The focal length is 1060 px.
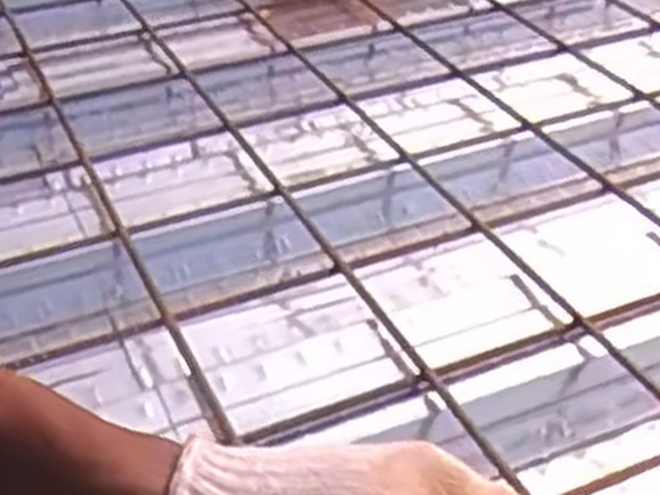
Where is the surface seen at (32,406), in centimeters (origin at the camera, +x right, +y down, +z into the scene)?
(-10.2, 5.4, 36.6)

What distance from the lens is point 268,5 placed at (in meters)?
1.484

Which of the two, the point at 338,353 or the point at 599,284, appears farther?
the point at 599,284

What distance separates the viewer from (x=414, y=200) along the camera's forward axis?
1.078 metres

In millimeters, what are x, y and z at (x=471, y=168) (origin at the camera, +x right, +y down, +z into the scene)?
(153, -86, 1140)

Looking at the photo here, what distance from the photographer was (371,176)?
109.7cm

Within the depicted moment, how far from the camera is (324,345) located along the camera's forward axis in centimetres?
85.3

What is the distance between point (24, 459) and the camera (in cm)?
36.0

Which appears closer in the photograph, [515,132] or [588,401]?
[588,401]

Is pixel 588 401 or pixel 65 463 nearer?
pixel 65 463

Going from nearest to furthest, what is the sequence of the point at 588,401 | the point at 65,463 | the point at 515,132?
the point at 65,463, the point at 588,401, the point at 515,132

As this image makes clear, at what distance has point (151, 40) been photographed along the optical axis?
4.463ft

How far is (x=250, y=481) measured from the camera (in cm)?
34.5

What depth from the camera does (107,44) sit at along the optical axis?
4.516 ft

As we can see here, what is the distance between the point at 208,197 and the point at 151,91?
290 mm

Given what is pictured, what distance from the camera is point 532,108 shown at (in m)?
1.258

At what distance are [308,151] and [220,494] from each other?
85.0 centimetres

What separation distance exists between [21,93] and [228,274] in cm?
40.4

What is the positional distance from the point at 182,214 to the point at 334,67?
1.399ft

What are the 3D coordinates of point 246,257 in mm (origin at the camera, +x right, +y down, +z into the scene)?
(-81, 9, 1035)

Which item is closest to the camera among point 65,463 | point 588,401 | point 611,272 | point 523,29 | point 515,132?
point 65,463

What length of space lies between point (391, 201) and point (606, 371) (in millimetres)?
337

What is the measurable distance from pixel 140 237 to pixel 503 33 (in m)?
0.650
